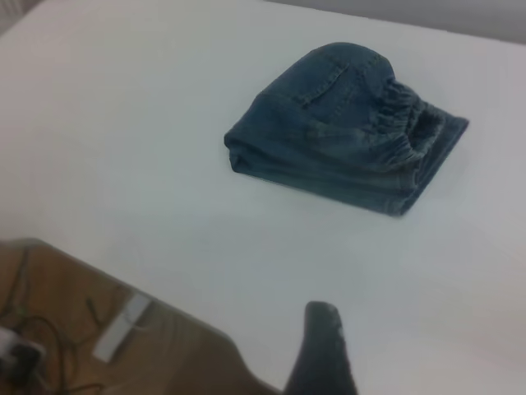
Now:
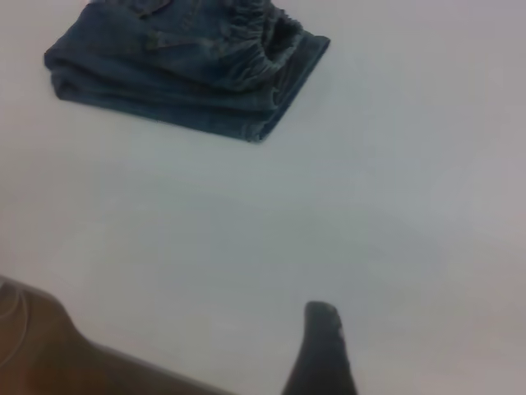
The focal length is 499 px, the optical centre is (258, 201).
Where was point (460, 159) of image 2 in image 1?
out of view
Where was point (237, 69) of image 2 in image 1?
[385, 156]
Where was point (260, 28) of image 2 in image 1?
[405, 118]
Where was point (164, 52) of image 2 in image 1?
[323, 140]
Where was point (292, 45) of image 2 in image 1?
[434, 134]
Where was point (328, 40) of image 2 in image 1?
[467, 121]
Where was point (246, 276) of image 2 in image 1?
[389, 339]
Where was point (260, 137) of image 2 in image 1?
[401, 213]
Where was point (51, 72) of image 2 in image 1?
[229, 150]
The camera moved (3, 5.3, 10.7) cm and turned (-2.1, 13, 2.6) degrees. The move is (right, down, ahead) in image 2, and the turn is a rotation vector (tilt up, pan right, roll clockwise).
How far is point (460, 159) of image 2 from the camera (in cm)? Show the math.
In image 1: out of view, so can't triangulate
Estimated depth ≈ 50.4 cm
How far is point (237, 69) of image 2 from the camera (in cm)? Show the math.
In image 1: (385, 156)
Lens distortion: small
Without the rotation = (385, 156) rotated by (2.1, -13, -2.6) degrees = (267, 136)
Disparity in y = 136 - 69 = 67 px
Pixels from centre = 136 - 201 = -65 px
Depth = (focal length · move down - pixels from centre · move ahead) / disparity = (499 · 5.3 - (-65) · 10.7) / 67 = (2644.7 - (-695.5)) / 67 = 3340.2 / 67 = 49.9 cm
